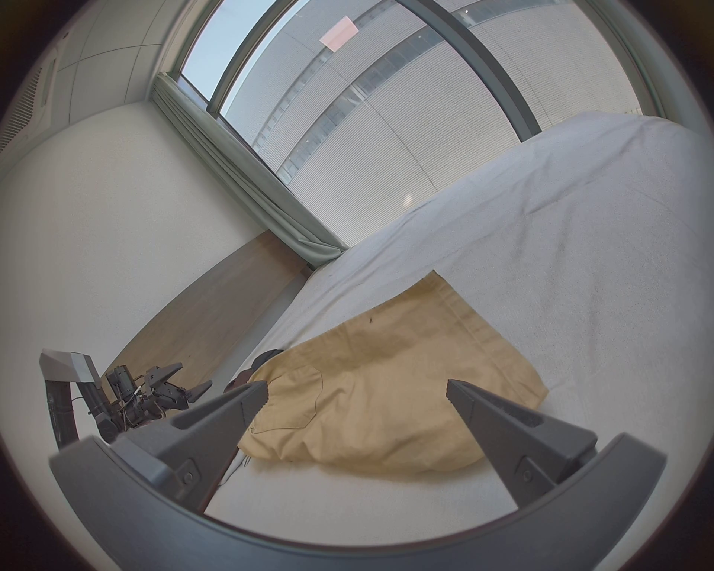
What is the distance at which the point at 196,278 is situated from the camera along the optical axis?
0.877 meters

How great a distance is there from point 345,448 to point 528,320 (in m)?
0.247

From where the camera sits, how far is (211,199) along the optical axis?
1077 millimetres

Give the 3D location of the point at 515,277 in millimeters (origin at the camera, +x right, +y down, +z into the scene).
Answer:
(216, -11, 214)

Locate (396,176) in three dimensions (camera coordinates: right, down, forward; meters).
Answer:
(0.244, -0.649, 1.031)

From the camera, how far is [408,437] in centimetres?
14.2

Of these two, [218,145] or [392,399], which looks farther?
[218,145]

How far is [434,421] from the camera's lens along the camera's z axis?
0.463 feet

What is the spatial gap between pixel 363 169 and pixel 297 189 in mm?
469

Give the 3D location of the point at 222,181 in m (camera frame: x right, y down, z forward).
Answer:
(-0.978, -0.763, 1.128)

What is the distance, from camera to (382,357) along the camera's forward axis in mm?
282

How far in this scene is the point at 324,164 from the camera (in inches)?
42.69

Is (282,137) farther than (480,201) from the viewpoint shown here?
Yes

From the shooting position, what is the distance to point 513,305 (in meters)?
0.190

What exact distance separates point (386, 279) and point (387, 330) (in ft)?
0.746

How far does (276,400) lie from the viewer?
32.8cm

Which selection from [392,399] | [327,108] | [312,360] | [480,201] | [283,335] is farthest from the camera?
[327,108]

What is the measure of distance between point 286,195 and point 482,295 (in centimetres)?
123.4

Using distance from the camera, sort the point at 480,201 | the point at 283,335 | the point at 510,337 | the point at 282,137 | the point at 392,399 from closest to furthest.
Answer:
1. the point at 510,337
2. the point at 392,399
3. the point at 480,201
4. the point at 283,335
5. the point at 282,137

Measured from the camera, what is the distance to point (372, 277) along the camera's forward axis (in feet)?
1.883

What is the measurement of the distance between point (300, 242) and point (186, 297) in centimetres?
76.2

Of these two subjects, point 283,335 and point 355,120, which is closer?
point 283,335

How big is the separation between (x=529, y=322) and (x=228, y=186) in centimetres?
161.0
